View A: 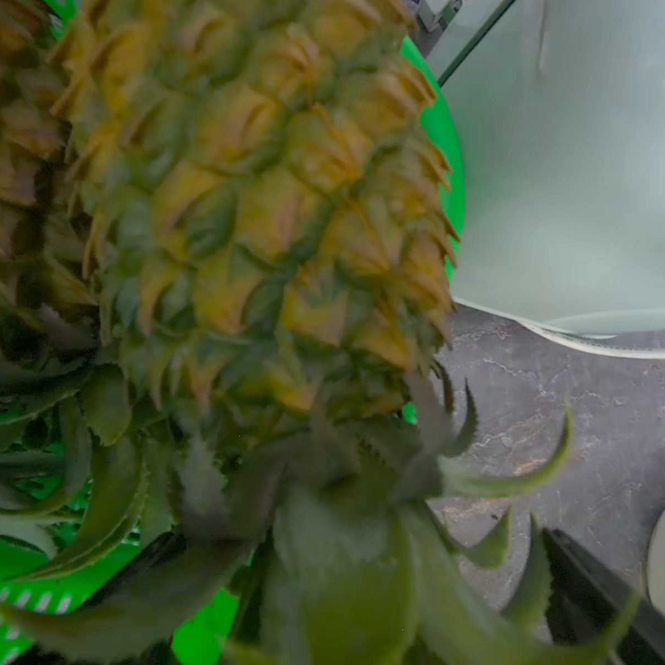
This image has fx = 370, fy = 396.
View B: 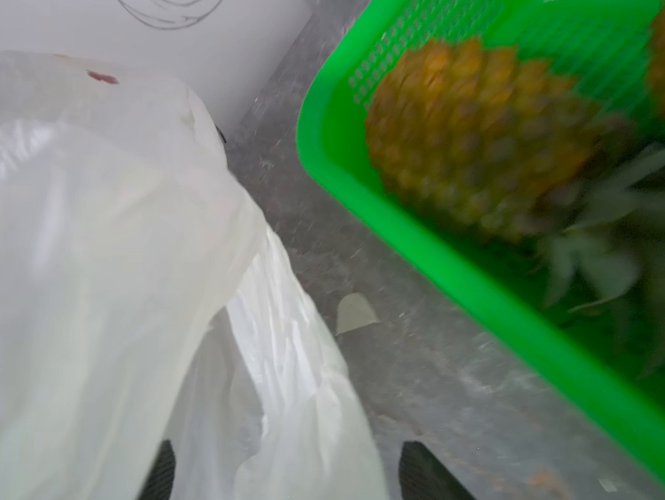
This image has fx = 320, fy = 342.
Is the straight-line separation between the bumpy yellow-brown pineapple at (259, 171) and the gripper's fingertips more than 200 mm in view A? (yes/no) no
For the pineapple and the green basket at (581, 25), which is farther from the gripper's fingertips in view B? the green basket
